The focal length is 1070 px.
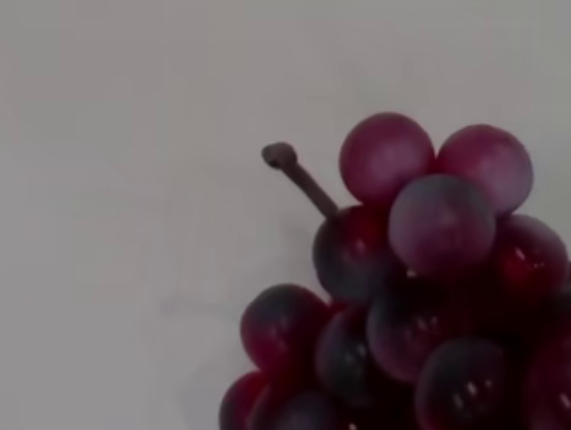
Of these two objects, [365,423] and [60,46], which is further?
[60,46]

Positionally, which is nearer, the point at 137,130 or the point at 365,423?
the point at 365,423

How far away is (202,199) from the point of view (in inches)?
9.08

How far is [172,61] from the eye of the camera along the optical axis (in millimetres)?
243

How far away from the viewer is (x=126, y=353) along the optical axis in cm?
22.2

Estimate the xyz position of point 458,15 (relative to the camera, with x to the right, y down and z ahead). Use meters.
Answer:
(0.039, -0.045, 0.241)

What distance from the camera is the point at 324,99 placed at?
0.24 m

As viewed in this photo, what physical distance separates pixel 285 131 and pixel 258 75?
0.01m

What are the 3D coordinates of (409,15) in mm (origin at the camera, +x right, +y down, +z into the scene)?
(28, -46, 242)

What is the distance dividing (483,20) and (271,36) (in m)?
0.05

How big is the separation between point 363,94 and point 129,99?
0.05 m

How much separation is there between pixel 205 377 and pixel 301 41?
0.255 feet

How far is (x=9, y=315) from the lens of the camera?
0.742ft

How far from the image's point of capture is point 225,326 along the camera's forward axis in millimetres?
221

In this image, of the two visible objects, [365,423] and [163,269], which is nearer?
[365,423]

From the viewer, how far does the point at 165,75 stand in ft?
0.79

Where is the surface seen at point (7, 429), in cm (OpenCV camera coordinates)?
(-5.4, 4.2, 21.8)

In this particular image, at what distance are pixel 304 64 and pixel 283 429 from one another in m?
0.09

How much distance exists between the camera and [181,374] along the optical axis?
0.22m

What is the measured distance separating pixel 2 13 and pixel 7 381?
86mm

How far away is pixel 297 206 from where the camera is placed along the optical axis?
8.99 inches
